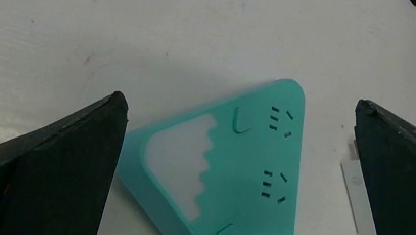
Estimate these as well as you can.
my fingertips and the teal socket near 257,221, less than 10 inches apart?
yes

